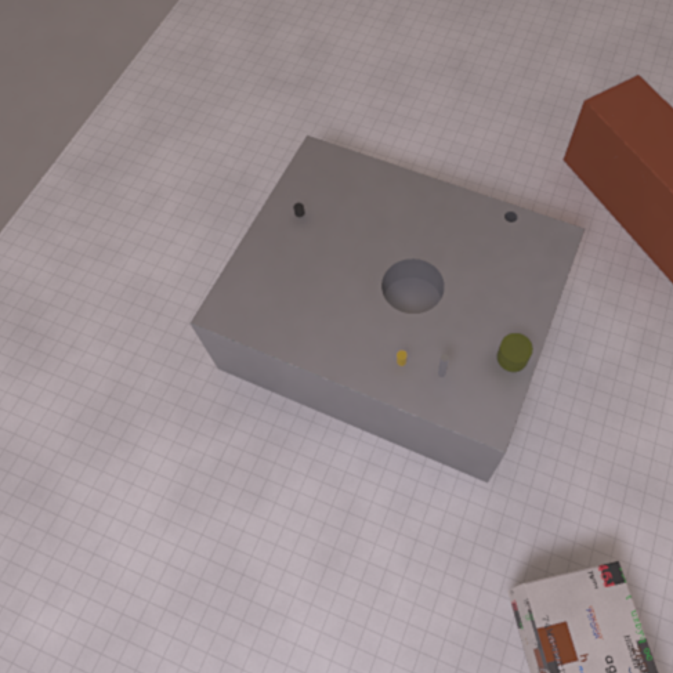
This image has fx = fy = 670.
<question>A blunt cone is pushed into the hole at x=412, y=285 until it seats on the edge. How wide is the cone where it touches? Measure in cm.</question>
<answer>about 3.8 cm</answer>
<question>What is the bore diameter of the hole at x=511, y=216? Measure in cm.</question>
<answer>about 0.9 cm</answer>
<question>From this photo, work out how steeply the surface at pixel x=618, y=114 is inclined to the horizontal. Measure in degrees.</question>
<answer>about 0 degrees</answer>
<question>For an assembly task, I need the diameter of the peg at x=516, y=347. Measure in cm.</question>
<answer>about 1.8 cm</answer>
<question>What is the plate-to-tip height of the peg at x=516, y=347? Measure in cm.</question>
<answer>about 1.5 cm</answer>
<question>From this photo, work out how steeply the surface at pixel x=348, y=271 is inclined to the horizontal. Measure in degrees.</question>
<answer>about 0 degrees</answer>
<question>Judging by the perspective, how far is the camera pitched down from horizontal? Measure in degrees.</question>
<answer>about 65 degrees</answer>
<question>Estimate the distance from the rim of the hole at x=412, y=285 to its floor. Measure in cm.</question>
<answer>about 2.4 cm</answer>
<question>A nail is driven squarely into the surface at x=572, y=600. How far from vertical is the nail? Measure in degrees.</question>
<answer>about 0 degrees</answer>
